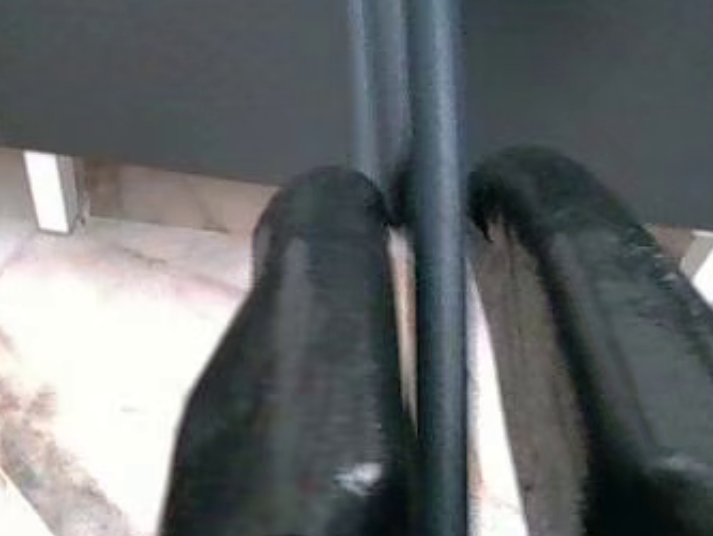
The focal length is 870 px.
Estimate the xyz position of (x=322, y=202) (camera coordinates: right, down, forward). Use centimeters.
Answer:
(-0.4, -0.7, 9.1)

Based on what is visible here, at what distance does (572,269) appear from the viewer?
7.4 cm

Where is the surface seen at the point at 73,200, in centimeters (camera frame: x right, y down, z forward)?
(-34.0, -8.1, 101.5)

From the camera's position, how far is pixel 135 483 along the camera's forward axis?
32.98 inches

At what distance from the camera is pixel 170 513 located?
63 millimetres

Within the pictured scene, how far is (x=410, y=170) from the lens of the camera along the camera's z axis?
0.273 feet

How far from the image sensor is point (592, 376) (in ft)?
0.211

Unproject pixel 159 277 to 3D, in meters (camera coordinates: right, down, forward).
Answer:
(-0.230, 0.011, 0.996)

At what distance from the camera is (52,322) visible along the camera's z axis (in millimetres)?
939

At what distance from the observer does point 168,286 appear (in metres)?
0.989

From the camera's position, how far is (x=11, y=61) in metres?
0.694

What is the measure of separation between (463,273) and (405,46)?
0.078 ft

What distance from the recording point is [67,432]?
862 millimetres
